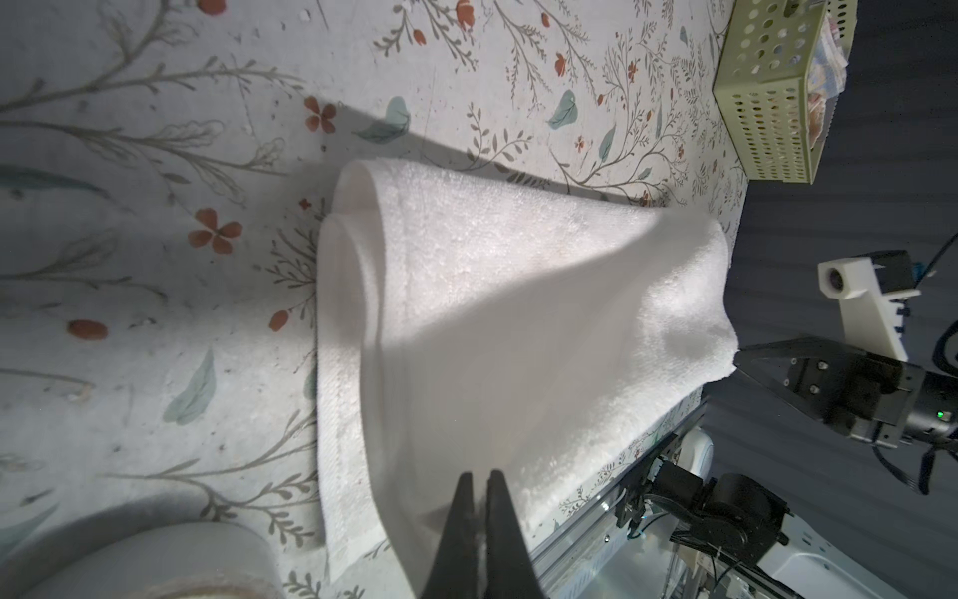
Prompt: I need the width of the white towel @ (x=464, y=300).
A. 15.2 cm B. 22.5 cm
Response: A. 15.2 cm

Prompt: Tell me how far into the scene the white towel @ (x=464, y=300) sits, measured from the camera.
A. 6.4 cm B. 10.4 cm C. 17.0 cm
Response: C. 17.0 cm

